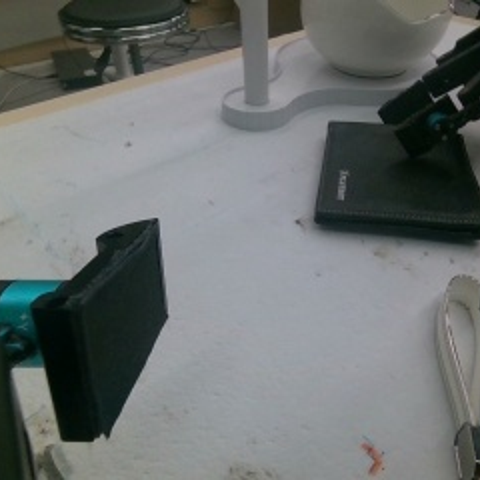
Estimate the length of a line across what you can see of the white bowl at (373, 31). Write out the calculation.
Actual size ≈ 11.4 cm
Edges: (309, 39), (441, 39)
Apparent size = 441 - 309 = 132 px
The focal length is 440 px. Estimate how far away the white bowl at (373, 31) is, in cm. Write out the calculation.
Depth = focal length * actual size / apparent size = 440 * 11.4 / 132 = 38.0 cm
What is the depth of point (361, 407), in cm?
17.6
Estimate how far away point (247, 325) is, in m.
0.205
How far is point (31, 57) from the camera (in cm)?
217.3
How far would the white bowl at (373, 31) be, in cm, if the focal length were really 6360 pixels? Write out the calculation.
Depth = focal length * actual size / apparent size = 6360 * 11.4 / 132 = 549.3 cm
